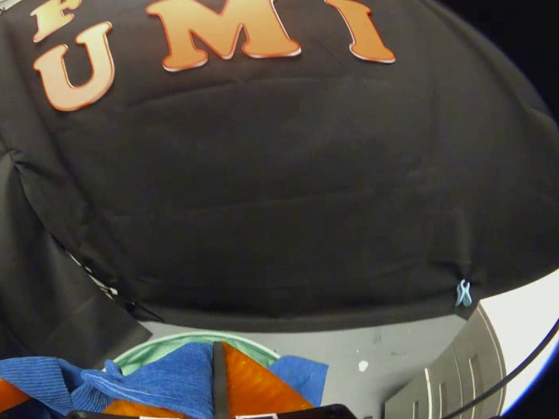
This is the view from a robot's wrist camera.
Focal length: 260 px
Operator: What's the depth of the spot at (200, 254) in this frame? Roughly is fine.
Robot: 84 centimetres
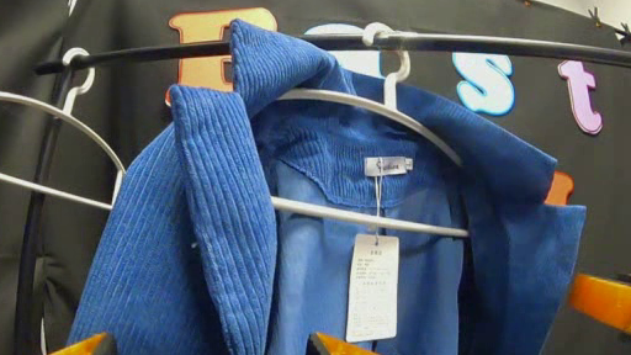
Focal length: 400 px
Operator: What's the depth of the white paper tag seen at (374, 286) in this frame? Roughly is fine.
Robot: 31 centimetres
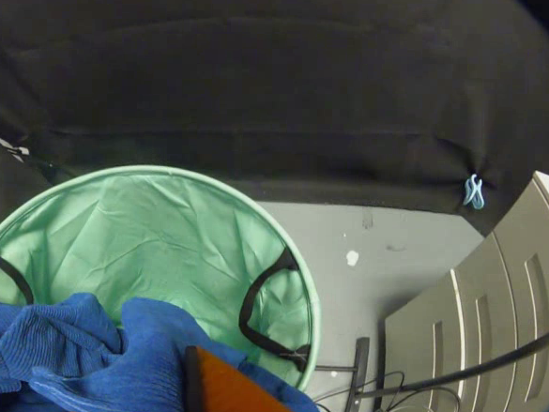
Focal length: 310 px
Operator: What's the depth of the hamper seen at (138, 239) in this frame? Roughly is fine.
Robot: 43 centimetres
